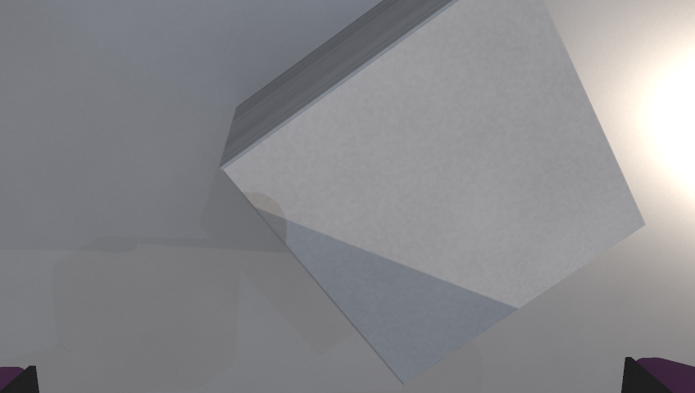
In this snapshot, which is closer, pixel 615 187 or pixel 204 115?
pixel 615 187

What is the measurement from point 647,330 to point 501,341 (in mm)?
52

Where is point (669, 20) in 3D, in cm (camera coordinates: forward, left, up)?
(12.7, -8.3, 4.5)

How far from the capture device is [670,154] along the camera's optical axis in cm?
14.1

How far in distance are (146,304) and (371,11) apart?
9.4cm

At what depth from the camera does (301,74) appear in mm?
95

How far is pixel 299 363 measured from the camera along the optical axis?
145 mm

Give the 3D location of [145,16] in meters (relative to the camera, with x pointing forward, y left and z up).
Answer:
(0.107, 0.044, 0.039)

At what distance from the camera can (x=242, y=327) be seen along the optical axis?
0.451 ft

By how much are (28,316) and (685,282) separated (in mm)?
193

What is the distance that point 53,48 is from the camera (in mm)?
106

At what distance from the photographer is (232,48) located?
112 millimetres

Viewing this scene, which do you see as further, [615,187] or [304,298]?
[304,298]

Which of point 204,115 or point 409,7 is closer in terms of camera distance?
point 409,7

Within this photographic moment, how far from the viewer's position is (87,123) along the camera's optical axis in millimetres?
113

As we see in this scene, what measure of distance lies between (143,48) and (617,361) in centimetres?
17.2

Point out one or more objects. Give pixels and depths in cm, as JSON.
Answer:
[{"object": "block", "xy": [433, 170], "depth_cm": 7.5}]

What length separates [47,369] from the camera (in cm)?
13.2
